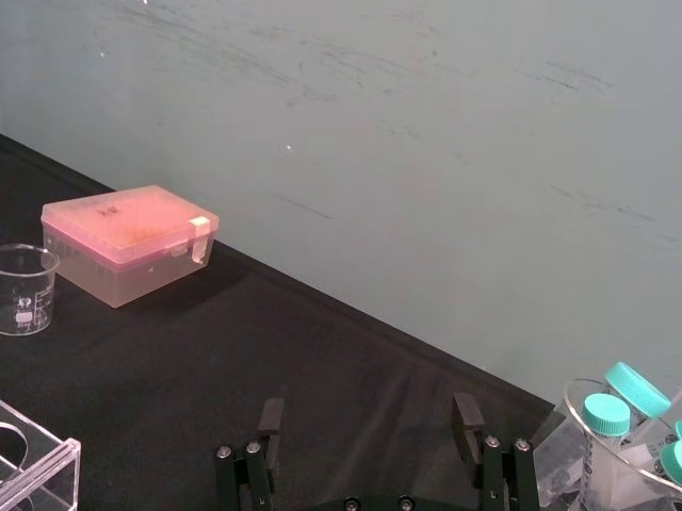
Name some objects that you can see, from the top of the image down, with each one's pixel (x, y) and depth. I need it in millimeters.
1. pink plastic box: [119, 247], 307 mm
2. small glass beaker: [27, 272], 284 mm
3. small glass beaker: [636, 488], 211 mm

